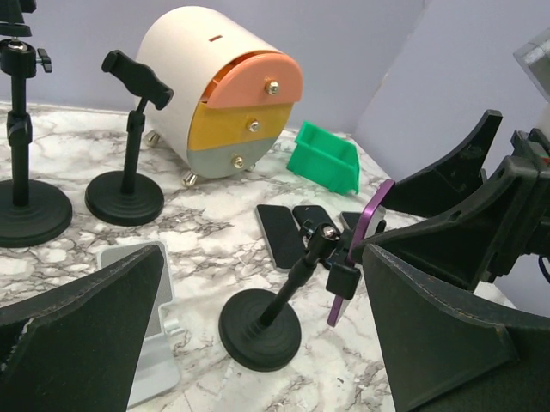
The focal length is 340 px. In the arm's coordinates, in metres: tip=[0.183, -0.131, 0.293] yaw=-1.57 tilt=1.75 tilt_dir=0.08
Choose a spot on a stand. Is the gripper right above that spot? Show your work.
Stand: at (125, 197)
Spot straight below the gripper: below the picture
Gap right in the picture ~ -0.138 m
Gap up in the picture ~ 0.297 m
Picture right, in the arm's axes = (cos(yaw), sin(yaw)) = (cos(-1.57), sin(-1.57)) = (0.001, -1.000)
Picture up, in the arm's axes = (-sin(yaw), cos(yaw)) = (1.000, 0.001)
Move = gap right * picture right + gap up * picture up = -0.138 * (0.001, -1.000) + 0.297 * (1.000, 0.001) = (0.297, 0.138) m
New position = tip + move = (0.183, -0.131) + (0.297, 0.138) = (0.480, 0.007) m
Distance to move = sqrt(0.297**2 + 0.138**2) = 0.327 m
Lined up (within 0.02 m)? 0.327 >= 0.02, so no
